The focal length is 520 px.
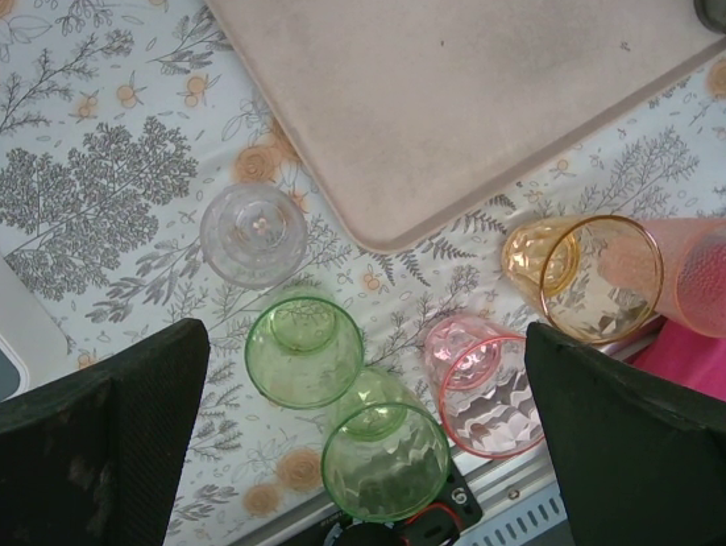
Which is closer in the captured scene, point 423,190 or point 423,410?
point 423,410

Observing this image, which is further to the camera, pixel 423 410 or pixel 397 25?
pixel 397 25

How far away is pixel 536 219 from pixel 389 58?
0.166 meters

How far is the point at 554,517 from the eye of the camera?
460mm

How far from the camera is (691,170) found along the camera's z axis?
41.3 centimetres

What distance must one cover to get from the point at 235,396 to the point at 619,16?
1.338 ft

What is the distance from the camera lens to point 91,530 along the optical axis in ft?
0.286

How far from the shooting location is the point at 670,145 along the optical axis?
406 mm

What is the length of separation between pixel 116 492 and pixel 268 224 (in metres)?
0.285

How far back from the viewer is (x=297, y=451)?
41.7 cm

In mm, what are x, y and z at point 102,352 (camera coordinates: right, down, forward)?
(-194, 59, 381)

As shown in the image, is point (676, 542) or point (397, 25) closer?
point (676, 542)

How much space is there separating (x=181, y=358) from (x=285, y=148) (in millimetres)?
266

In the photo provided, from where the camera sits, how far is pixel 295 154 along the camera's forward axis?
371mm

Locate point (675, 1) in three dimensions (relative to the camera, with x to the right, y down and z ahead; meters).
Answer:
(0.234, -0.203, 0.381)

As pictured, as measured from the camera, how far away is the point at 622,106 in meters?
0.392

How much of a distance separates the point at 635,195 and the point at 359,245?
8.97 inches

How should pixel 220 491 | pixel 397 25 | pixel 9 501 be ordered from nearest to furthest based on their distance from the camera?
pixel 9 501 → pixel 397 25 → pixel 220 491

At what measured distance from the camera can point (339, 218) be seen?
36.9 centimetres

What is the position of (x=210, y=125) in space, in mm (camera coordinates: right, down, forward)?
(-107, -103, 360)

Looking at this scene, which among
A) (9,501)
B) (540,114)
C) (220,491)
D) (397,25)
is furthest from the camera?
(220,491)

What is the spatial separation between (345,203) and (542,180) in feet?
0.505

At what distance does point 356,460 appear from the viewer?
0.394m
